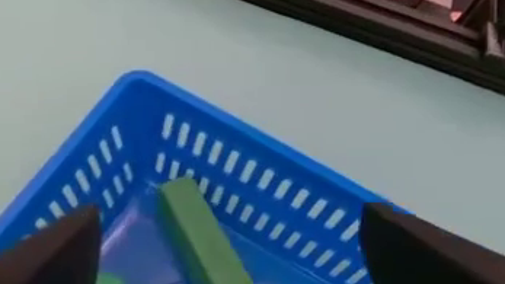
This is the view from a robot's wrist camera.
To put the blue basket seen at [300, 219] where the long green bar seen at [221, 277] is, should it go right or left in the photo? Answer in JSON.
=> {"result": "left"}
Against the long green bar seen at [221, 277], is the blue basket seen at [300, 219] down or up in the picture? Answer in JSON.
=> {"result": "up"}
